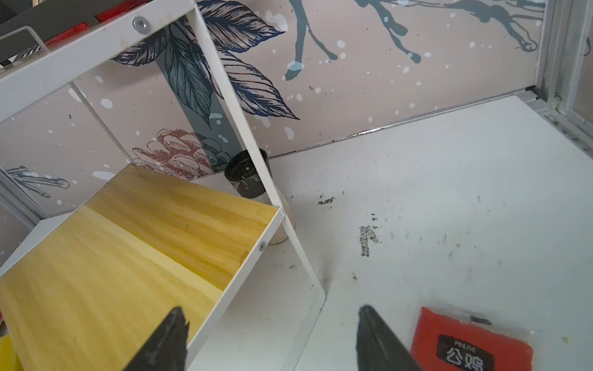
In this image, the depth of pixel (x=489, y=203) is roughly 39 centimetres.
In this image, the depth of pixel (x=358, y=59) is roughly 52 centimetres.
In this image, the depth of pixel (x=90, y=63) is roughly 12 centimetres.
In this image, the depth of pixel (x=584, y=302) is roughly 30 centimetres.
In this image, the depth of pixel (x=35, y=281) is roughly 30 centimetres.
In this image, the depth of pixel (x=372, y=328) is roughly 9 centimetres.
